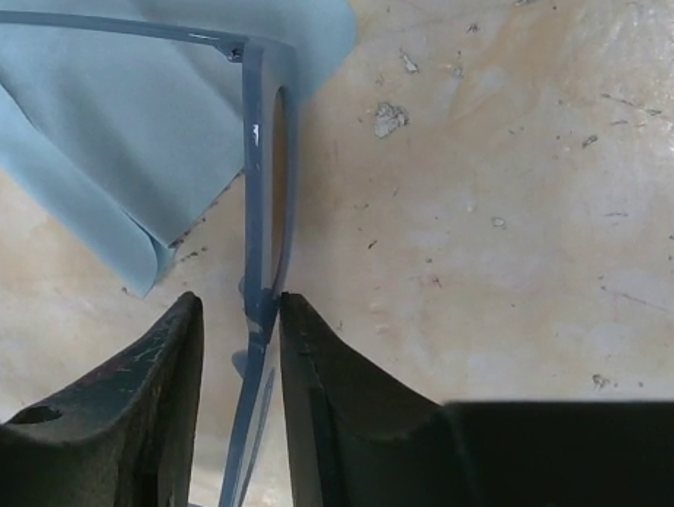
Question: What lateral offset separates the light blue cloth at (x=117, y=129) from the gripper's fingertips? Give it in cm. Format: JSON Count right as positive.
Answer: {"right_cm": -3.7}

Question: How far is it, along the gripper's heading, from the fingertips to the light blue cloth? Give it in cm. Format: JSON
Answer: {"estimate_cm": 4.8}

